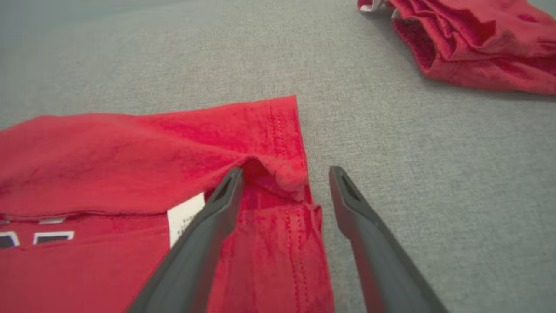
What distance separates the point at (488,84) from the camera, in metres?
approx. 0.148 metres
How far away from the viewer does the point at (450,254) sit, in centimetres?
approx. 10.8 centimetres
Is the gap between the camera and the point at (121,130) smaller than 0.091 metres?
nope
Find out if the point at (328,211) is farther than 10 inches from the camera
nope
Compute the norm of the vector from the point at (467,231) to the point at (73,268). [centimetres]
approx. 21.7 centimetres
